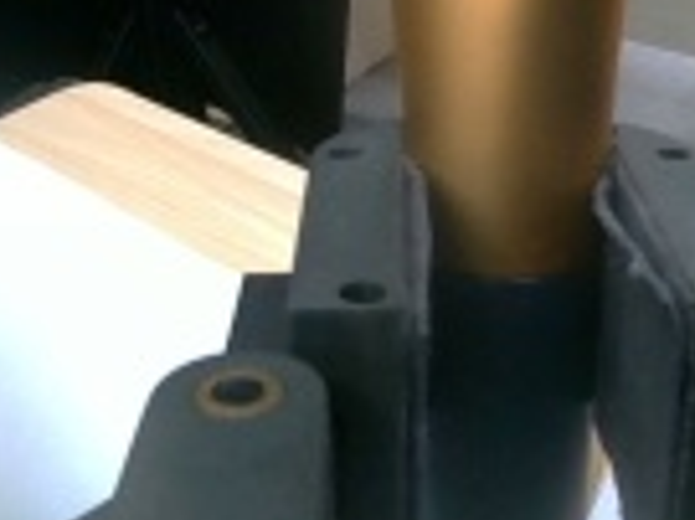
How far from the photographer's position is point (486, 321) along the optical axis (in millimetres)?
95

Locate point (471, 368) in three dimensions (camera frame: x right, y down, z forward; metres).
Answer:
(0.011, 0.009, 0.097)

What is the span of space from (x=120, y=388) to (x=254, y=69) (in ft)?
3.688

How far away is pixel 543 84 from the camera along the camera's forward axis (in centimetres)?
8.6

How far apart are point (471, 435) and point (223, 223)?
0.456 meters

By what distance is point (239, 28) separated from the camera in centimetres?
147.7

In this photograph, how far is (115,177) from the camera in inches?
23.31

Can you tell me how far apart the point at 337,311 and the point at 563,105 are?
1.05 inches

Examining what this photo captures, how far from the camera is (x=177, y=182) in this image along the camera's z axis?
0.581 meters

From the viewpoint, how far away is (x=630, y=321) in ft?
0.284

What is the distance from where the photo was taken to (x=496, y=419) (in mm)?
99

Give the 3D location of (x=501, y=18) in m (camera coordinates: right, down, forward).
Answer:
(0.012, -0.019, 0.084)

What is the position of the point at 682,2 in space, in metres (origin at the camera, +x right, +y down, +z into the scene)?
(0.453, -0.348, 1.466)

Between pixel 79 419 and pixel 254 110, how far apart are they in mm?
1153

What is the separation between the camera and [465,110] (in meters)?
0.088

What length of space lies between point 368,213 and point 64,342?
38.5cm

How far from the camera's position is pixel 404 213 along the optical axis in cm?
8.7
